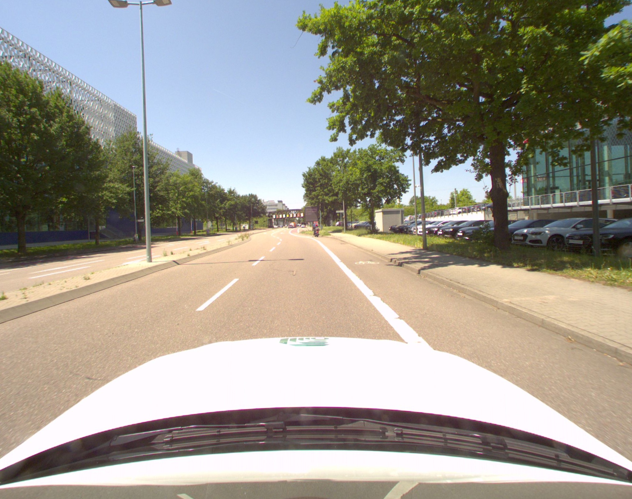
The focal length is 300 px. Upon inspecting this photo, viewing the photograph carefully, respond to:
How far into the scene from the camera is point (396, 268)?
10.2 meters

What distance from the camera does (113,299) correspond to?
254 inches

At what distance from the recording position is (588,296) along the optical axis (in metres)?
5.46

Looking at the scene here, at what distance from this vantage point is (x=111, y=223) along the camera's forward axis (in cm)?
6078

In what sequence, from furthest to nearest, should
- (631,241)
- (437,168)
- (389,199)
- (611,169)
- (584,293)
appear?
(611,169)
(389,199)
(437,168)
(631,241)
(584,293)

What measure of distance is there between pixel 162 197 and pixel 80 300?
144 feet

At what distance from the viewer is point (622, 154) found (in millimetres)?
48039

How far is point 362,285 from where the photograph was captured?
7.58 metres

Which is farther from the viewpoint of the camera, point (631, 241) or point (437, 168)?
point (437, 168)

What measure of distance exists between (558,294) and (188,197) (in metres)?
62.8

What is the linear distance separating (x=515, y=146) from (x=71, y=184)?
107 ft

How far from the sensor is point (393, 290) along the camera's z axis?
702cm

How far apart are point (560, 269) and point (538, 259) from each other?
1422 millimetres

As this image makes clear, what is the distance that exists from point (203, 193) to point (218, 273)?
57.5m

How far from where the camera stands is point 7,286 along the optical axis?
8896mm

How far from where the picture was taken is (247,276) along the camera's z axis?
9.08 m

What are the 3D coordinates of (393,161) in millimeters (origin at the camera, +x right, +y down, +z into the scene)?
(7874, -8926, 30906)

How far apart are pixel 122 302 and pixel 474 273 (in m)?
8.12

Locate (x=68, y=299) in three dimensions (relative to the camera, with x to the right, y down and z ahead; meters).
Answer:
(-5.24, 1.05, 6.28)

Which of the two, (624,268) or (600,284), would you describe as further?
(624,268)

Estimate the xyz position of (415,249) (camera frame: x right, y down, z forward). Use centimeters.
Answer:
(465, -3, 1470)

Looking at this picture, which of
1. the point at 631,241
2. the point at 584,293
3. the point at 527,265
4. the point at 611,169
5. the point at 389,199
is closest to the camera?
the point at 584,293

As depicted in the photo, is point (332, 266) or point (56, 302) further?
point (332, 266)
